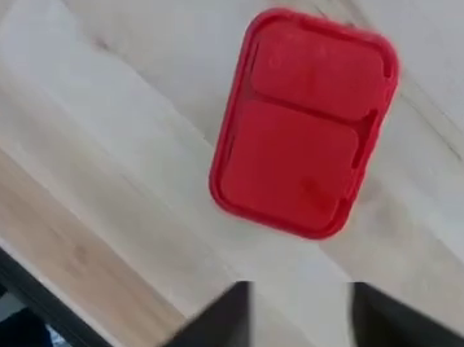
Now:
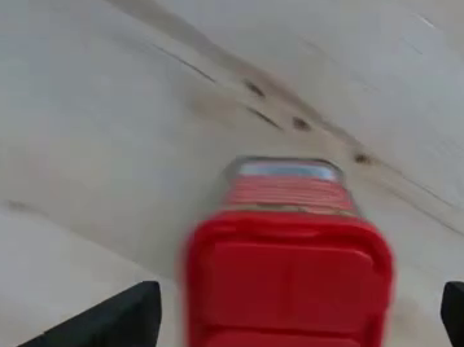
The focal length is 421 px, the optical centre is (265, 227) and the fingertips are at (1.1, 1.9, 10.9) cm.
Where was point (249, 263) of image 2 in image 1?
[293, 44]
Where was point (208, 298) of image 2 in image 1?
[255, 67]
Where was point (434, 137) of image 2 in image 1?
[457, 64]
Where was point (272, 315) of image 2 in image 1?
[299, 92]
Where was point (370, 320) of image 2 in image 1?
[371, 113]
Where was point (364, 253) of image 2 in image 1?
[380, 57]
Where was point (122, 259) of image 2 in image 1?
[174, 111]
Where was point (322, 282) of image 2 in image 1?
[344, 72]
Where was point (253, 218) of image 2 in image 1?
[305, 15]
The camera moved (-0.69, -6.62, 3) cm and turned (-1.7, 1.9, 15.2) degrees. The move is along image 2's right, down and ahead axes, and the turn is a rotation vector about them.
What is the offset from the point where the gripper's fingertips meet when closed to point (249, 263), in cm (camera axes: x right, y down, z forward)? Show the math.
Same point in image 1: (293, 44)
Lens distortion: small
With the camera's turn undone = (293, 44) rotated by (1.7, -1.9, -15.2) degrees = (228, 30)
Disparity in y = 30 - 263 = -233 px
Pixels from centre = 30 - 227 = -197 px
Depth = (focal length * move down - pixels from centre * move ahead) / disparity = (421 * (-6.62) - (-197) * 3) / (-233) = (-2787.02 - (-591)) / (-233) = -2196.02 / (-233) = 9.4 cm
Right of the camera = (x - centre x) * depth / focal length = (249 - 265) * 9.4 / 421 = -0.4 cm
Down from the camera = (y - centre y) * depth / focal length = (263 - 227) * 9.4 / 421 = 0.8 cm
From the fingertips = (right, down, depth) - fingertips = (-0.4, 0.8, 9.4) - (1.1, 1.9, 10.9) = (-1.5, -1.1, -1.5) cm
Is that point where the fingertips would close? maybe
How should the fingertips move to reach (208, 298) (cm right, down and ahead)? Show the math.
Same point in image 1: (255, 67)
Lens distortion: small
With the camera's turn undone = (255, 67) rotated by (1.7, -1.9, -15.2) degrees = (197, 62)
Disparity in y = 62 - 298 = -236 px
Pixels from centre = 62 - 227 = -165 px
Depth = (focal length * move down - pixels from centre * move ahead) / disparity = (421 * (-6.62) - (-165) * 3) / (-236) = (-2787.02 - (-495)) / (-236) = -2292.02 / (-236) = 9.7 cm
Right of the camera = (x - centre x) * depth / focal length = (208 - 265) * 9.7 / 421 = -1.3 cm
Down from the camera = (y - centre y) * depth / focal length = (298 - 227) * 9.7 / 421 = 1.6 cm
From the fingertips = (right, down, depth) - fingertips = (-1.3, 1.6, 9.7) - (1.1, 1.9, 10.9) = (-2.4, -0.3, -1.2) cm
Is that point where the fingertips would close? maybe
